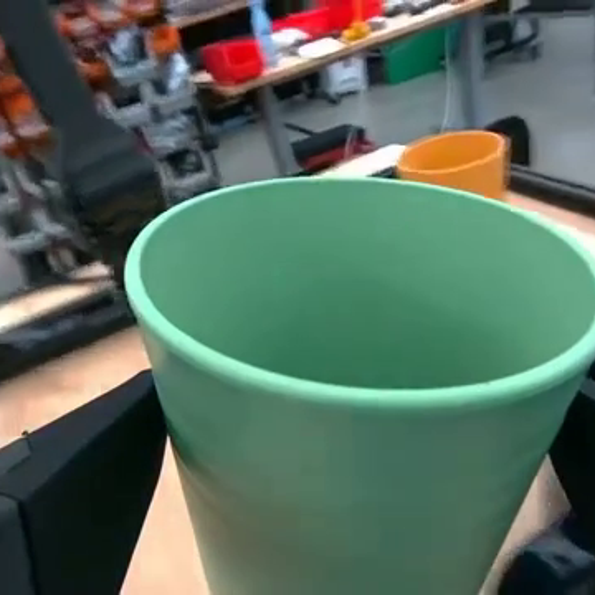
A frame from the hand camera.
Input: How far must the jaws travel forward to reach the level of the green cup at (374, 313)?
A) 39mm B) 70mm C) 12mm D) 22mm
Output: A
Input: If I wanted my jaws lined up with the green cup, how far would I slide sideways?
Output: right: 9mm
